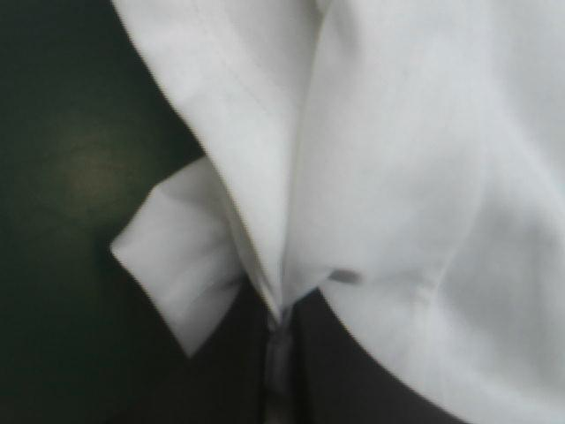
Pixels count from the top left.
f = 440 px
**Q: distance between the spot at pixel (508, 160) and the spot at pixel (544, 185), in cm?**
about 1.2 cm

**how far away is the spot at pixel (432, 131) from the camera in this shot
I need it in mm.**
about 99 mm

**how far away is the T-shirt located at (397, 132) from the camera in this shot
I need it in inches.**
about 3.8 in

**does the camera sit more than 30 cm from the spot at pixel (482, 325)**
no

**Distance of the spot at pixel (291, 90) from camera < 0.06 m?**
no

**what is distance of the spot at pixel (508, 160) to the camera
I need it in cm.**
about 10.4 cm

